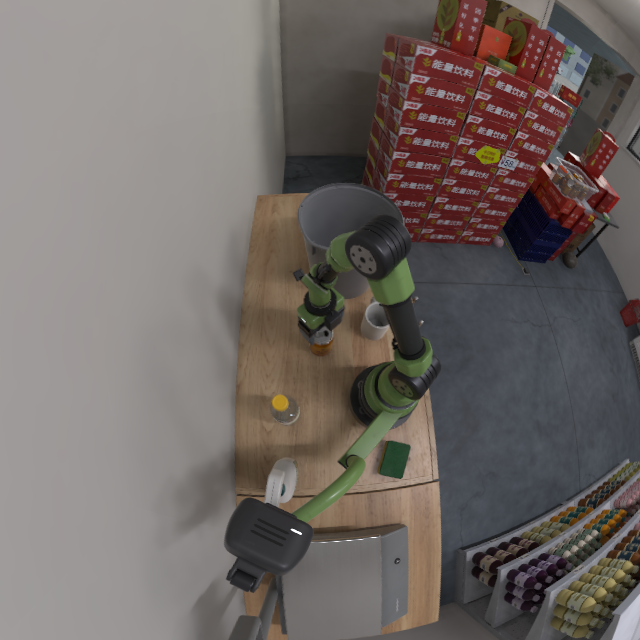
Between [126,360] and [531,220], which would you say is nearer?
[126,360]

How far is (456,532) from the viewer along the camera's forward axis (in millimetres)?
1171

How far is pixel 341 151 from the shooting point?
261.4 cm

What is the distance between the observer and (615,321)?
73.91 inches

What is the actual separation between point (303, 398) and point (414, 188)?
1543mm

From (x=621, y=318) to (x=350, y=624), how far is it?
399.8 centimetres

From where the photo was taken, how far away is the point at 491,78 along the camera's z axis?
0.837m

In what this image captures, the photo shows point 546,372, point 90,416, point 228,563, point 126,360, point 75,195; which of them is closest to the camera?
point 75,195

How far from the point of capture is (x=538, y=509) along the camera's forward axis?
1.170 meters

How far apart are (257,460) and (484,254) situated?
7.830 ft

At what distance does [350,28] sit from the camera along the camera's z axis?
1.367m

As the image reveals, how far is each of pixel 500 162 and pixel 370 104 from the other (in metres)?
1.471

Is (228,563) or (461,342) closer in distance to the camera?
(228,563)

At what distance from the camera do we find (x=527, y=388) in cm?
157.7

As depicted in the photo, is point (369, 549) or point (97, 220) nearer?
point (97, 220)

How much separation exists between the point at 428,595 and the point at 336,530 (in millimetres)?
374

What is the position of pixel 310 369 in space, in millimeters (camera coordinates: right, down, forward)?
(-26, 138, 758)

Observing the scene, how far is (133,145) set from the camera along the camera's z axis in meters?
0.231

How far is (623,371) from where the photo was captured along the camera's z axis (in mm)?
1609

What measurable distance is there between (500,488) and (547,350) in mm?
1175

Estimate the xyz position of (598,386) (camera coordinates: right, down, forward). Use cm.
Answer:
(257.4, 61.5, 155.6)

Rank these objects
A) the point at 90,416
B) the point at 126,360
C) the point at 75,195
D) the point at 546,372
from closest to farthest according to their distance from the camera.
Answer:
1. the point at 75,195
2. the point at 90,416
3. the point at 126,360
4. the point at 546,372

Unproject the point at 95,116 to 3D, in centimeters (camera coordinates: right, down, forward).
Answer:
(-22.1, -20.0, 15.2)
